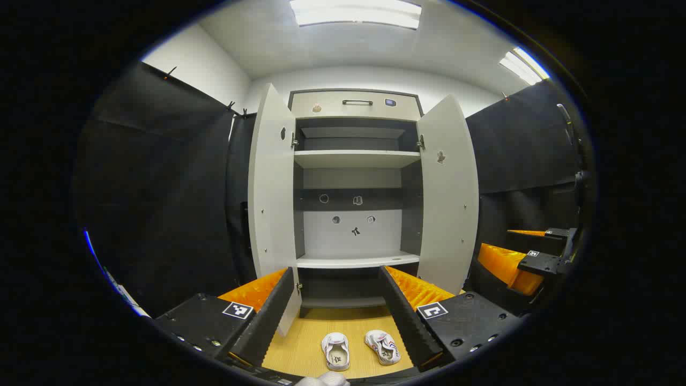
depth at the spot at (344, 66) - 138.8 centimetres.
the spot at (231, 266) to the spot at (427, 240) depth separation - 35.1 centimetres.
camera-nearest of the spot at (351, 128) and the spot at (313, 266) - The spot at (313, 266).
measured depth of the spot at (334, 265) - 52.4 centimetres.
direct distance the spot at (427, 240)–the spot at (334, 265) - 32.1 centimetres.
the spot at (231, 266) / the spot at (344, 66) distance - 233.8 centimetres.
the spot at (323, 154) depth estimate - 54.4 centimetres.
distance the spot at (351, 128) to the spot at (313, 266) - 61.7 centimetres.
